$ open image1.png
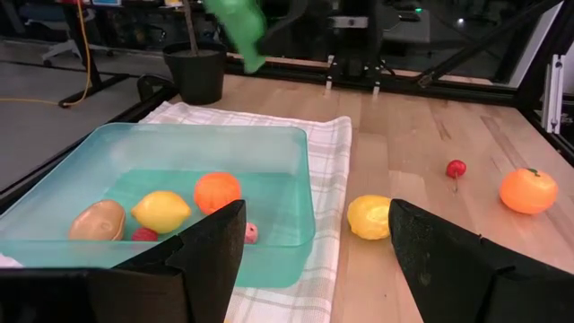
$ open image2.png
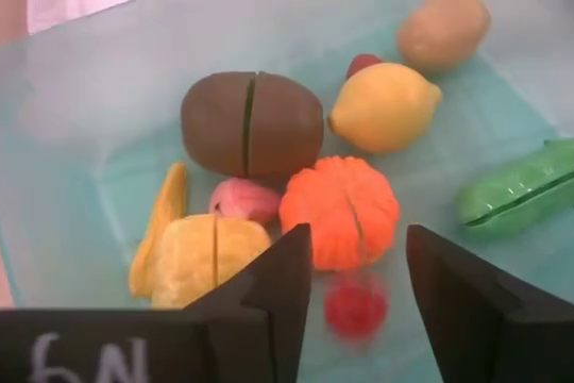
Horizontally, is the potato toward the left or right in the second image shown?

right

